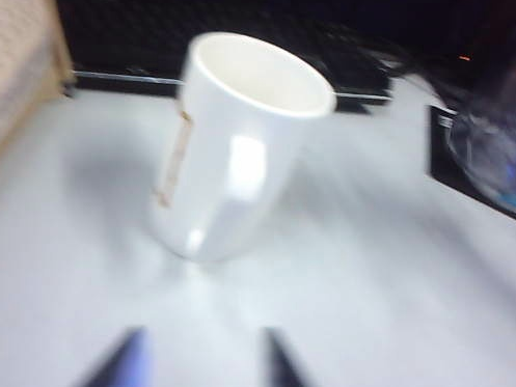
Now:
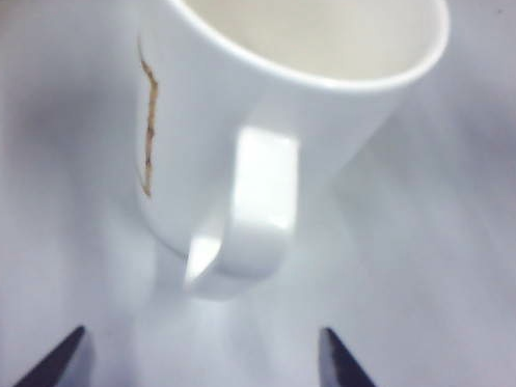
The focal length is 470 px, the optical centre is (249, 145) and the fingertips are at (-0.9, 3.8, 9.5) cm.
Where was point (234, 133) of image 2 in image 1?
[230, 140]
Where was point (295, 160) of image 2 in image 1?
[262, 151]
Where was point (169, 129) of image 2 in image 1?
[195, 147]
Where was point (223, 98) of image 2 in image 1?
[228, 121]
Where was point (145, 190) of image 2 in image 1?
[164, 203]
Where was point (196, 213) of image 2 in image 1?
[201, 205]
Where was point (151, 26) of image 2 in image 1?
[193, 91]
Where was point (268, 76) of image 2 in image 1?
[251, 106]
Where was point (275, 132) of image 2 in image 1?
[253, 138]
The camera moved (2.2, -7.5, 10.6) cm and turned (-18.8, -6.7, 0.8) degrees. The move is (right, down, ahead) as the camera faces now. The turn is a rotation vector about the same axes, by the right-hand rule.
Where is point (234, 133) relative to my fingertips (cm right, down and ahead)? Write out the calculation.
Match in image 1: (230, 140)
Lens distortion: small
Corrected for the turn = (230, 140) rotated by (18.8, 6.7, -0.8) degrees = (285, -21)
Parallax in y = -21 - 133 = -154 px
Pixels from centre = -21 - 145 = -166 px
Depth = (focal length * move down - pixels from centre * move ahead) / parallax = (470 * (-7.5) - (-166) * 10.6) / (-154) = (-3525 - (-1759.6)) / (-154) = -1765.4 / (-154) = 11.5 cm
Right of the camera = (x - centre x) * depth / focal length = (234 - 249) * 11.5 / 470 = -0.4 cm
Down from the camera = (y - centre y) * depth / focal length = (133 - 145) * 11.5 / 470 = -0.3 cm
From the fingertips = (right, down, depth) - fingertips = (-0.4, -0.3, 11.5) - (-0.9, 3.8, 9.5) = (0.5, -4.1, 2.0) cm
Between the fingers? no
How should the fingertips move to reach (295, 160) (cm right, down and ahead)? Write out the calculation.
Match in image 1: (262, 151)
Lens distortion: small
Corrected for the turn = (262, 151) rotated by (18.8, 6.7, -0.8) degrees = (319, -10)
Parallax in y = -10 - 160 = -170 px
Pixels from centre = -10 - 145 = -155 px
Depth = (focal length * move down - pixels from centre * move ahead) / parallax = (470 * (-7.5) - (-155) * 10.6) / (-170) = (-3525 - (-1643)) / (-170) = -1882 / (-170) = 11.1 cm
Right of the camera = (x - centre x) * depth / focal length = (295 - 249) * 11.1 / 470 = 1.1 cm
Down from the camera = (y - centre y) * depth / focal length = (160 - 145) * 11.1 / 470 = 0.4 cm
From the fingertips = (right, down, depth) - fingertips = (1.1, 0.4, 11.1) - (-0.9, 3.8, 9.5) = (2.0, -3.4, 1.6) cm
Between the fingers? no
